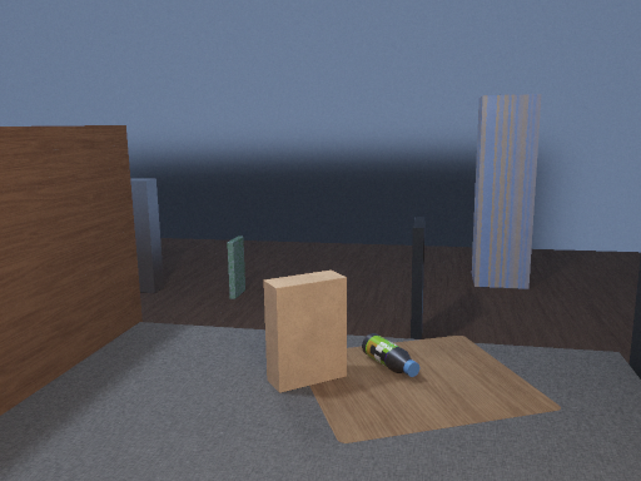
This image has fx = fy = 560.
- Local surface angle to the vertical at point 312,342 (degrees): 0
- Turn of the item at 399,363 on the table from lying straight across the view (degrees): 62
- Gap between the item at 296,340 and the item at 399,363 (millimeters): 76
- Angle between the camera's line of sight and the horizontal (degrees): 12
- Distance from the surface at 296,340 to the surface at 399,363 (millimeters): 217
